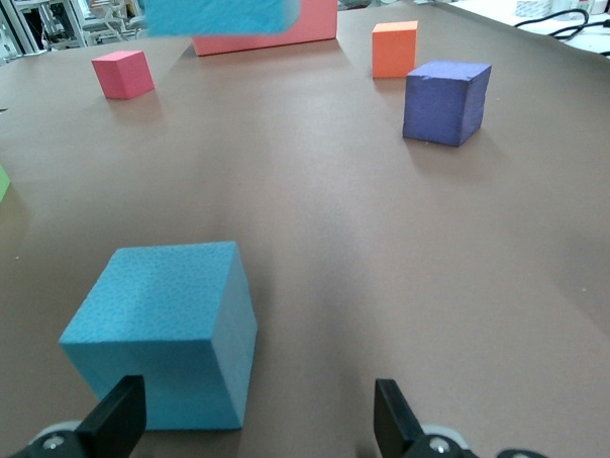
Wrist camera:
### in the cam frame, jaws up or down toward the block at pixel (167, 315)
up

### is the block at pixel (167, 315) left of the jaws
Reply YES or NO.
YES

